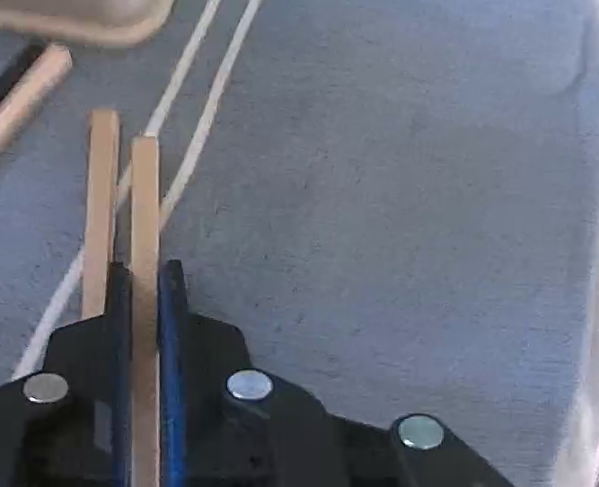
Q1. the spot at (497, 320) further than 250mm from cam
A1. no

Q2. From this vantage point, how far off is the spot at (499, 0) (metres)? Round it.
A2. 0.18m

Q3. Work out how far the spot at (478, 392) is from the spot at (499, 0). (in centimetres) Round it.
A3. 13cm

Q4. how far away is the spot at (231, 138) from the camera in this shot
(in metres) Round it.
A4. 0.16m

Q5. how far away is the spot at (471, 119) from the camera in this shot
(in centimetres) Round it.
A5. 17cm

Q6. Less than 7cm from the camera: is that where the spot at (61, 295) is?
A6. no

